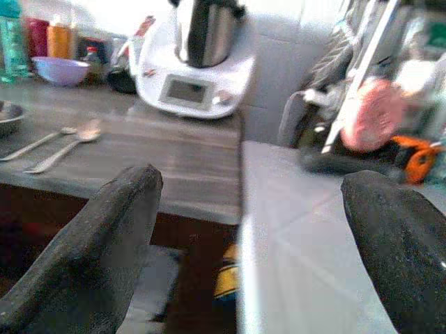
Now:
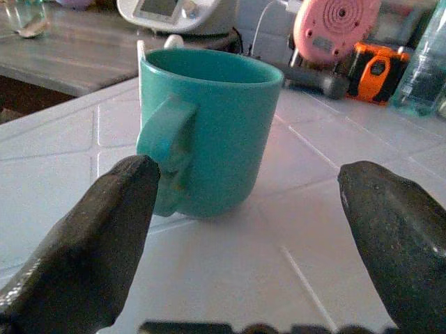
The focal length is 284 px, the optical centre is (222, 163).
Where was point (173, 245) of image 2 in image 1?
out of view
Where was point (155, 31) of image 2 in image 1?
[181, 116]
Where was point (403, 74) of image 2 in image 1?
[436, 161]
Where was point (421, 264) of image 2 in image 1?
on the gripper
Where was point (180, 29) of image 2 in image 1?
[213, 115]
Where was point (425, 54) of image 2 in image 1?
out of view
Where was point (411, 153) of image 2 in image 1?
out of view
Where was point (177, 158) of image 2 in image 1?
out of view
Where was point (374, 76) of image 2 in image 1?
[419, 165]
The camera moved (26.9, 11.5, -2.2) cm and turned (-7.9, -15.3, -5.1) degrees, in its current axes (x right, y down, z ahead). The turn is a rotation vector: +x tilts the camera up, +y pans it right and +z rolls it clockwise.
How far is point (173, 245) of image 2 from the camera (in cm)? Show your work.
Same point in image 1: out of view, so can't triangulate
Estimated depth ≈ 15.3 cm
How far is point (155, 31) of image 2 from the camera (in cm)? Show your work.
Same point in image 1: (181, 116)
Lens distortion: small
Corrected for the turn = (181, 116) rotated by (7.9, 15.3, 5.1) degrees = (264, 74)
Shift in x = 264 - 155 = 109 px
Pixels from centre = 264 - 222 = 42 px
Depth = (focal length × move right - pixels from centre × move ahead) / shift = (284 × 26.9 - 42 × (-2.2)) / 109 = (7639.6 - (-92.4)) / 109 = 7732 / 109 = 70.9 cm
